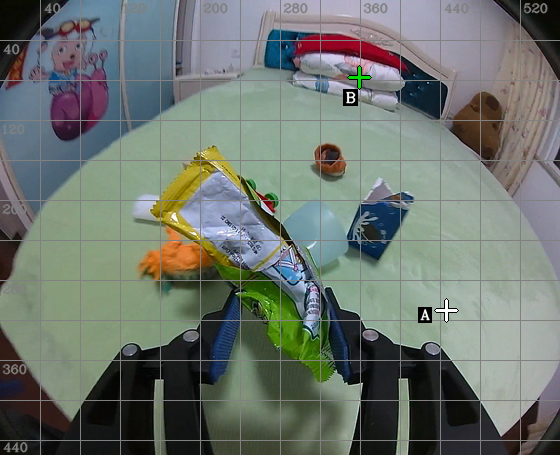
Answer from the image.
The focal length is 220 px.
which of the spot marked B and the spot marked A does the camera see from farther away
spot marked B

